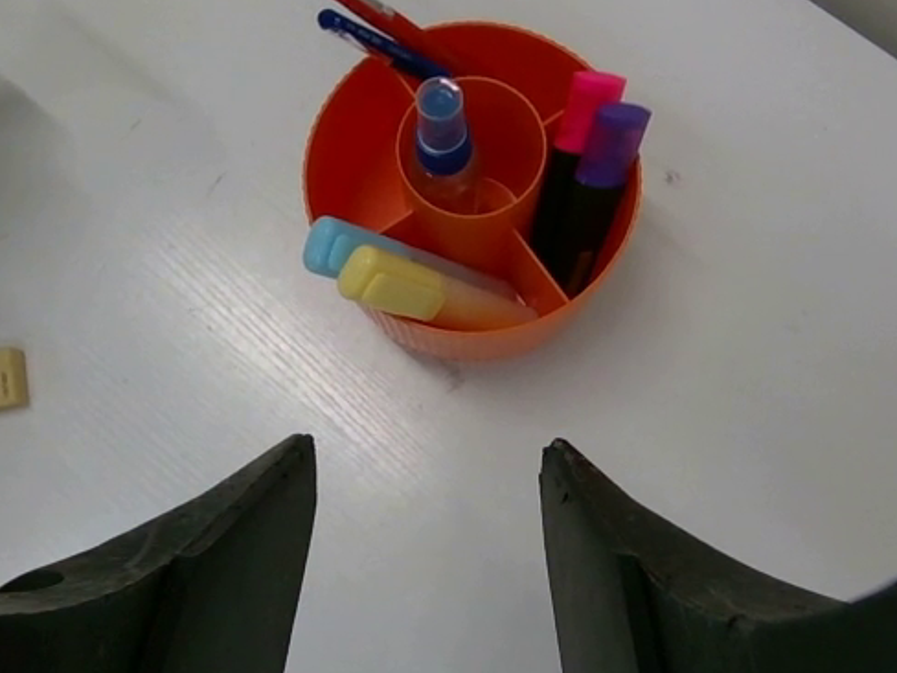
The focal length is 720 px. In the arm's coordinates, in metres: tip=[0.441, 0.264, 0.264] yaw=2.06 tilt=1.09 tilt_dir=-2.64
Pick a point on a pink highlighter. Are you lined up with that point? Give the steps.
Pink highlighter: at (594, 89)
Spot straight below the gripper: (458, 495)
Offset right in the image ≈ 0.061 m
Offset up in the image ≈ 0.165 m
Image right, in the arm's axes = (cos(yaw), sin(yaw)) = (cos(2.06), sin(2.06)) = (-0.470, 0.883)
Image up, in the arm's axes = (-sin(yaw), cos(yaw)) = (-0.883, -0.470)
Move = offset right * image right + offset up * image up = 0.061 * (-0.470, 0.883) + 0.165 * (-0.883, -0.470) = (-0.174, -0.024) m
Target = tip + move = (0.441, 0.264) + (-0.174, -0.024) = (0.267, 0.240) m
Length of the move = sqrt((-0.174)^2 + (-0.024)^2) = 0.176 m
Lined up (within 0.02 m)? 0.176 >= 0.02, so no
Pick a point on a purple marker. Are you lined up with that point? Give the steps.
Purple marker: at (618, 125)
Spot straight below the gripper: (458, 495)
Offset right in the image ≈ 0.069 m
Offset up in the image ≈ 0.147 m
Image right, in the arm's axes = (cos(yaw), sin(yaw)) = (cos(2.06), sin(2.06)) = (-0.470, 0.883)
Image up, in the arm's axes = (-sin(yaw), cos(yaw)) = (-0.883, -0.470)
Move = offset right * image right + offset up * image up = 0.069 * (-0.470, 0.883) + 0.147 * (-0.883, -0.470) = (-0.162, -0.008) m
Target = tip + move = (0.441, 0.264) + (-0.162, -0.008) = (0.279, 0.256) m
Length of the move = sqrt((-0.162)^2 + (-0.008)^2) = 0.162 m
Lined up (within 0.02 m)? 0.162 >= 0.02, so no
